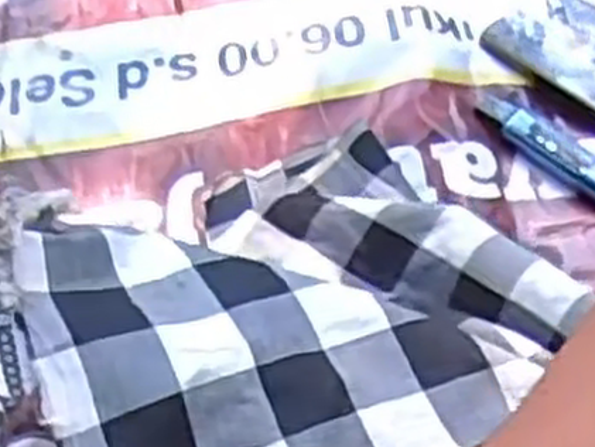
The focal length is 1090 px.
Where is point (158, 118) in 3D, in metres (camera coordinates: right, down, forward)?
(-0.095, -0.072, 0.744)

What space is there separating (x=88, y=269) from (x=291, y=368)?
0.089m

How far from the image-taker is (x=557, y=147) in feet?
2.257

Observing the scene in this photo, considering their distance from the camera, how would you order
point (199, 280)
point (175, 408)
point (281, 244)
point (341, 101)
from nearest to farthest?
point (175, 408) → point (199, 280) → point (281, 244) → point (341, 101)

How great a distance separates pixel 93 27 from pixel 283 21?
138 millimetres

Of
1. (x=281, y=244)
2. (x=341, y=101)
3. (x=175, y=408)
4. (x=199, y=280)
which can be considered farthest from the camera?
(x=341, y=101)

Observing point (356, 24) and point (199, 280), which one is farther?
point (356, 24)

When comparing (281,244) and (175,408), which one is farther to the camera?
(281,244)

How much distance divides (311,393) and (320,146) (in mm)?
300

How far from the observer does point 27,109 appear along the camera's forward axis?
2.475 feet

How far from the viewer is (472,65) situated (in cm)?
72.7

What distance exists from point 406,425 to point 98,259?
0.447 ft

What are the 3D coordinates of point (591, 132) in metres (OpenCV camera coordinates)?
(0.190, -0.059, 0.695)

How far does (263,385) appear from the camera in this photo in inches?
16.09

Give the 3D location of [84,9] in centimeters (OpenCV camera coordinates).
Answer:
(-15.7, -15.7, 79.4)

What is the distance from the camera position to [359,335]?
435 mm

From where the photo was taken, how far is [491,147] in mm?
686

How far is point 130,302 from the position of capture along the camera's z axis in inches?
16.89

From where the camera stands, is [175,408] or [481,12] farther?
[481,12]

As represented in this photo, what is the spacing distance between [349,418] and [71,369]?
4.05 inches

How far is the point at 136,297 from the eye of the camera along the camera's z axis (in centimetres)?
43.1

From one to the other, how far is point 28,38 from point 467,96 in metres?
0.317

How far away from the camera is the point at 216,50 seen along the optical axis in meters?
0.759
